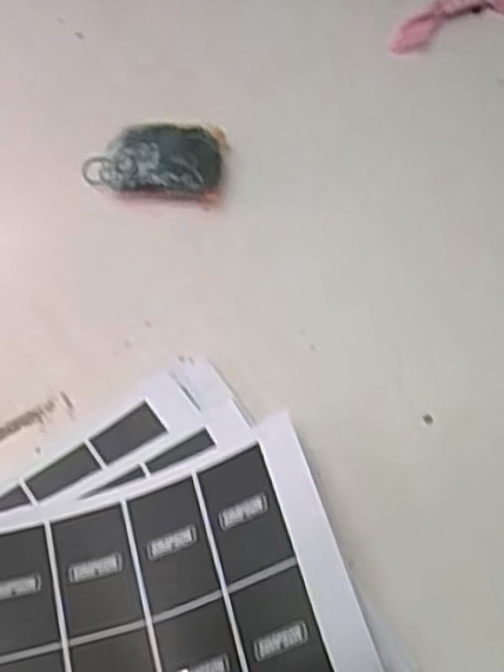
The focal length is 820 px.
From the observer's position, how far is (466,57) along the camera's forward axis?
40.48 inches

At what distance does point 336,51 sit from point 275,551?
0.703 meters

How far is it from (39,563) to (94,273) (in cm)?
32.3

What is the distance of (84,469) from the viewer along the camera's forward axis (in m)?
0.760

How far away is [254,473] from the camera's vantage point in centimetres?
69.9

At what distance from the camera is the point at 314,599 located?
62.8 cm

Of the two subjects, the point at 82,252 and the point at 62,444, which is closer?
the point at 62,444

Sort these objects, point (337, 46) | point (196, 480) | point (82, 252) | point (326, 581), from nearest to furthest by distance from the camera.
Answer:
point (326, 581)
point (196, 480)
point (82, 252)
point (337, 46)

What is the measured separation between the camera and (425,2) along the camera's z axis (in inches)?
41.97

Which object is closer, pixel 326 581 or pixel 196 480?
pixel 326 581

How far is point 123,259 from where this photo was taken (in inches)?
35.16

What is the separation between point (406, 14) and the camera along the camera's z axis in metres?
1.058

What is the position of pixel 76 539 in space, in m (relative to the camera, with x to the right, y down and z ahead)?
(-0.152, 0.178, 0.710)

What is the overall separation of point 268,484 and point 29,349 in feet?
1.028

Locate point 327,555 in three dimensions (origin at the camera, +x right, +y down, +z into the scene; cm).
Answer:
(6.1, 17.5, 64.0)

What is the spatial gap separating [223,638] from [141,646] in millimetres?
69

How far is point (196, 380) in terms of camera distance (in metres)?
0.798

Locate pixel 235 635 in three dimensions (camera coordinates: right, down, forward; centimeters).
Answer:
(-1.3, 23.7, 63.6)

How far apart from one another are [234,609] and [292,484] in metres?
0.111

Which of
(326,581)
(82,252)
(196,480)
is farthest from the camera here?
(82,252)

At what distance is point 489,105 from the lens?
98.0cm

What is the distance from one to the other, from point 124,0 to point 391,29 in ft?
1.275

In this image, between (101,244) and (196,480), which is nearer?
(196,480)
